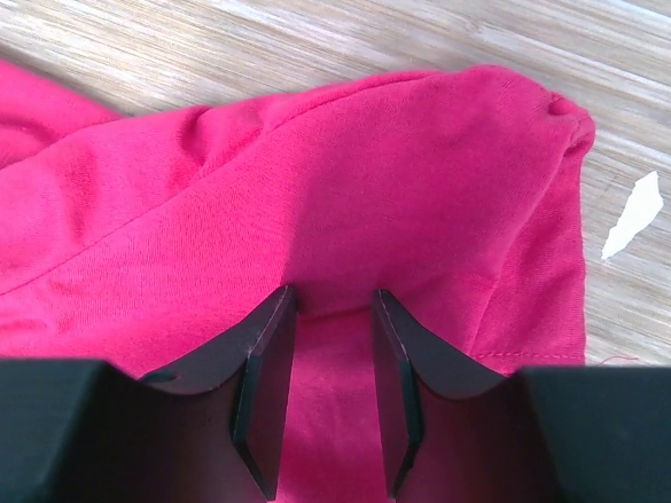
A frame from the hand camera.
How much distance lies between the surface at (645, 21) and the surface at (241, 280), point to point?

Straight line: 14.5 cm.

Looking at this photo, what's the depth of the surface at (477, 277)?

Close to 13.9 cm.

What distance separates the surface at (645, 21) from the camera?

Approximately 12.8 cm.

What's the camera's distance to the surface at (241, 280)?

Roughly 14.9 cm.

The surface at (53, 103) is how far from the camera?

The surface at (53, 103) sits about 14.9 cm away.

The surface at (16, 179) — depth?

It's about 14.8 cm away.

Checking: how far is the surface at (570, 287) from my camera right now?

Estimated at 13.9 cm.

